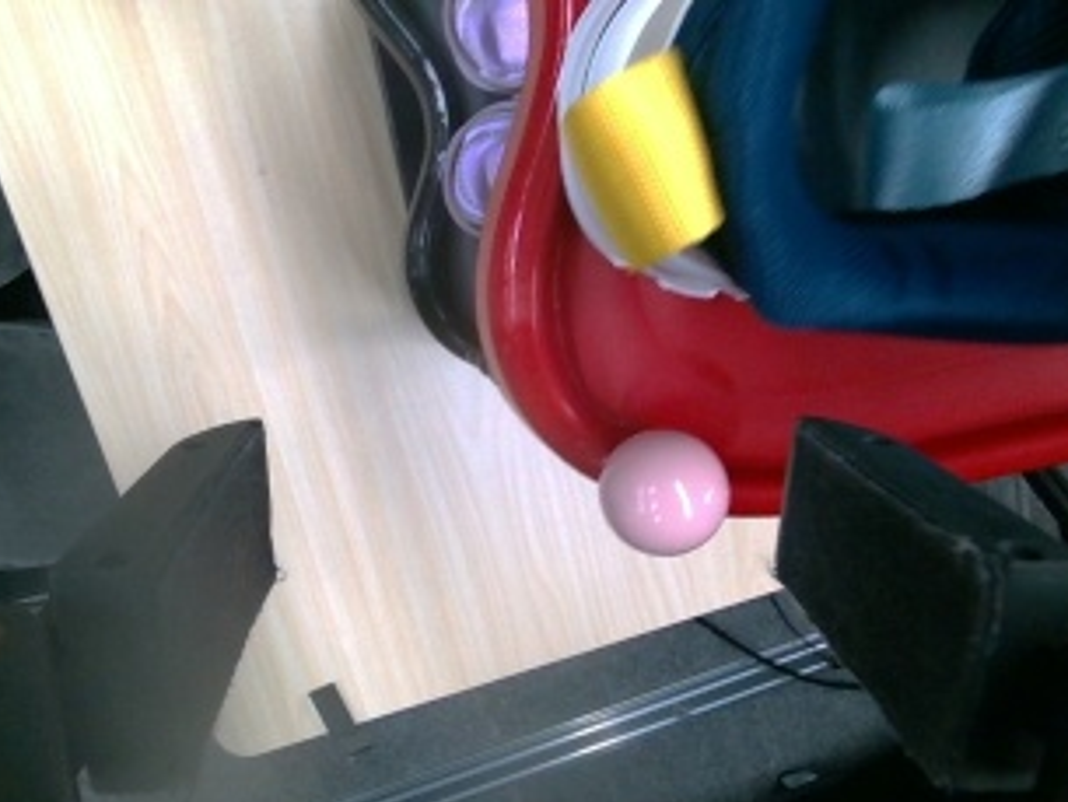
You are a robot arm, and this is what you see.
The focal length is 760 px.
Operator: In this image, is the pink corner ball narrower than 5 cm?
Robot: Yes
